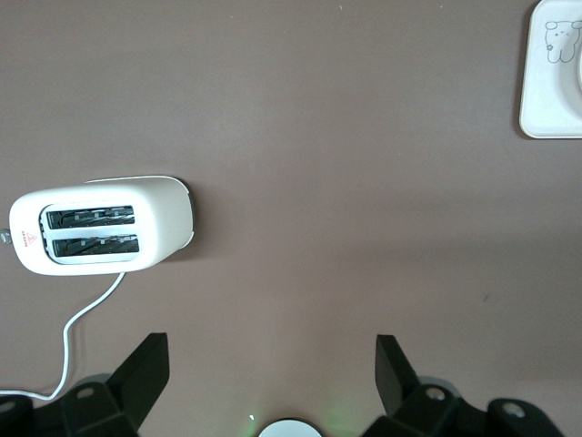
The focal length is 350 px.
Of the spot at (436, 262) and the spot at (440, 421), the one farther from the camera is the spot at (436, 262).
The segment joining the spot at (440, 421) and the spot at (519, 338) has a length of seventy-two centimetres.
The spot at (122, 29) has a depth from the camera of sixty centimetres.
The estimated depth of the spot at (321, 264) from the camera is sixty-six centimetres.
